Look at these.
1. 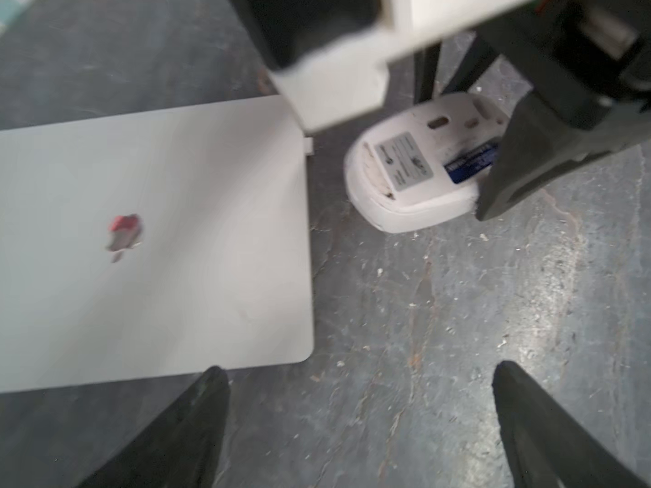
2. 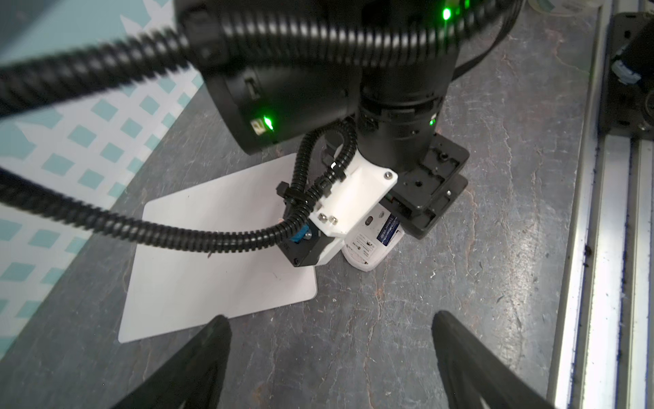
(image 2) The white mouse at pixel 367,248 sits twenty centimetres from the gripper's fingertips.
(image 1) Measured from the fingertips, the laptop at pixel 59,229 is thirty-one centimetres away.
